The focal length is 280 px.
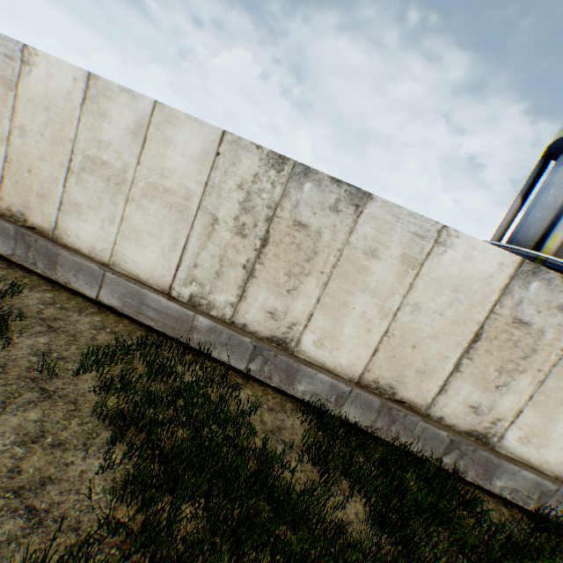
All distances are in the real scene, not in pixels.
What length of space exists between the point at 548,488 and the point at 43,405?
7.56 m

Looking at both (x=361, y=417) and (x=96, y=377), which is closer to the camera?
(x=96, y=377)

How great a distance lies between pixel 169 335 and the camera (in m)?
5.18

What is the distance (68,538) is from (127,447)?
29.4 inches

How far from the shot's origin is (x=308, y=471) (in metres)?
3.84

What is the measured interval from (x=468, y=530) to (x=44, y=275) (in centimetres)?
807

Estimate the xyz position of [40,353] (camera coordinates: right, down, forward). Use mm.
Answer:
(-3284, 978, 3842)

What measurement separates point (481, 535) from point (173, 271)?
20.4ft

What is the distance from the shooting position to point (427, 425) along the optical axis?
4777mm

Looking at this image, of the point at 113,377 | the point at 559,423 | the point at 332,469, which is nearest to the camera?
the point at 113,377

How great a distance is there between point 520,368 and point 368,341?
2.35 m

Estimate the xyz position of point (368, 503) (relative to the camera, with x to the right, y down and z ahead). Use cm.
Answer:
(116, 297, 376)

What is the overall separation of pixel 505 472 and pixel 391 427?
1997 mm

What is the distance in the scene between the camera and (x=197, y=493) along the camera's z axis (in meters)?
2.83

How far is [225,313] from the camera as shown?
4.98 metres

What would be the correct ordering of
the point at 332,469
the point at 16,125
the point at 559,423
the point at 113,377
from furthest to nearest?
the point at 16,125 → the point at 559,423 → the point at 332,469 → the point at 113,377

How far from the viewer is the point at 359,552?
9.04 ft

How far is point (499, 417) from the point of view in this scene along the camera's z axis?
4.62 metres

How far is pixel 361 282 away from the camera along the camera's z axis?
4543mm

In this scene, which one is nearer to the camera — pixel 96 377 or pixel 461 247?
pixel 96 377

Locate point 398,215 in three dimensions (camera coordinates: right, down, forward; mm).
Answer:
(1773, -997, 4281)

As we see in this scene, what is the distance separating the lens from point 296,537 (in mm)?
2637

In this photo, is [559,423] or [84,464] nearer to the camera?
[84,464]
